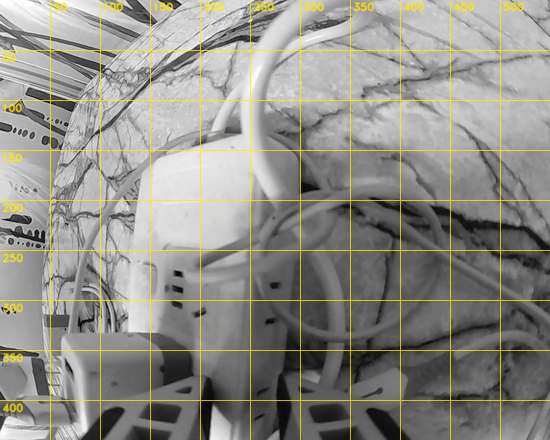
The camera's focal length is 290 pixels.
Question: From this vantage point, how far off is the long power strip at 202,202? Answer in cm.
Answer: 10.7 cm.

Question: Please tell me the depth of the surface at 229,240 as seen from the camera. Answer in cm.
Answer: 9.6 cm.

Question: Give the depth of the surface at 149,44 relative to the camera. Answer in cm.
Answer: 25.8 cm.

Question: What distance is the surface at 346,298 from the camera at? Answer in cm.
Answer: 9.8 cm.

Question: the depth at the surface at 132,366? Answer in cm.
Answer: 8.0 cm.

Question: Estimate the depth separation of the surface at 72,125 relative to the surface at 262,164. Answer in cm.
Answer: 32.4 cm.

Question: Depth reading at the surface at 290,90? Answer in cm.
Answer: 12.7 cm.

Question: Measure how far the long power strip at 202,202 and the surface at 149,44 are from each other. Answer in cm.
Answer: 25.9 cm.

